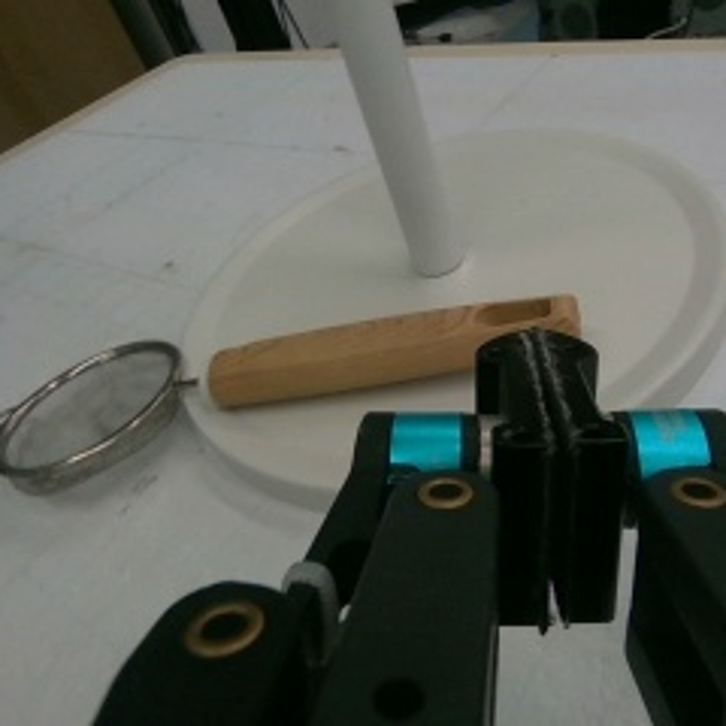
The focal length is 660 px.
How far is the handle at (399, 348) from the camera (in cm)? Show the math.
Real size ≈ 11.7 cm
Edges: (206, 381), (579, 319)
Apparent size = √((579 − 206)² + (381 − 319)²) = 378 px
Depth = focal length × real size ÷ apparent size = 660 × 11.7 ÷ 378 = 20.4 cm
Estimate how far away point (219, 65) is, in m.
0.575
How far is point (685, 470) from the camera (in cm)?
7.2
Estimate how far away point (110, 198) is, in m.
0.410
